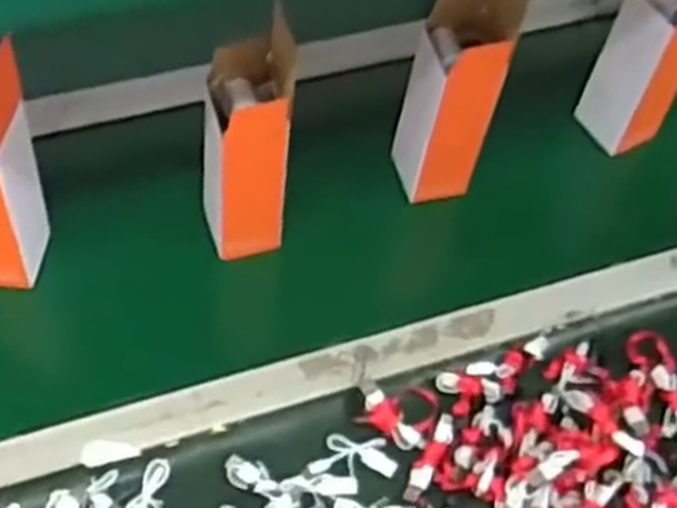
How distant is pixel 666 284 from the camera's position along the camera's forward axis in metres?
0.918

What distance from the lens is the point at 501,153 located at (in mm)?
1045

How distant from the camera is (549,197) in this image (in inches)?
42.78

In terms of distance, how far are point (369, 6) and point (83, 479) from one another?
2.944 ft

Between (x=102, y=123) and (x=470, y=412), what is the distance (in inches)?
17.57

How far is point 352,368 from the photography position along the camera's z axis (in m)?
0.836

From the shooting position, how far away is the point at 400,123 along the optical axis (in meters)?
0.935

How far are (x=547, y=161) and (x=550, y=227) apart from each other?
77 mm

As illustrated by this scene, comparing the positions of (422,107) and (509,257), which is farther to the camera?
(509,257)

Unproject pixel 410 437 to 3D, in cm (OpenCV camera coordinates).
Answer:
(5.9, 15.1, 81.0)

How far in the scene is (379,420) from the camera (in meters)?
0.807

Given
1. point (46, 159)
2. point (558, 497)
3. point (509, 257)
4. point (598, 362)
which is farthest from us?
point (509, 257)

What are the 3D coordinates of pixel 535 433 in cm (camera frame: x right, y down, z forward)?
(16.0, 14.6, 80.6)

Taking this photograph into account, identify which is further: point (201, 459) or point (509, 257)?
point (509, 257)

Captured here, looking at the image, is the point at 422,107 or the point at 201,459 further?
the point at 422,107

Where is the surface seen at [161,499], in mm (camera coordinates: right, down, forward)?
(-138, 191, 759)

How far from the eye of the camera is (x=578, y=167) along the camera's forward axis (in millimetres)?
1080

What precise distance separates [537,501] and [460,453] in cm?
6.9

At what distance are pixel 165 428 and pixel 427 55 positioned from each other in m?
0.383

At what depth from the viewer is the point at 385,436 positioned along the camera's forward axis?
0.805 m

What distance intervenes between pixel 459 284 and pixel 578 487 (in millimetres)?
355

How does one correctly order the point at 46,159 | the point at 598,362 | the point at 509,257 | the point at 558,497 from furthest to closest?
1. the point at 509,257
2. the point at 46,159
3. the point at 598,362
4. the point at 558,497

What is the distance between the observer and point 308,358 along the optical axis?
2.778 feet
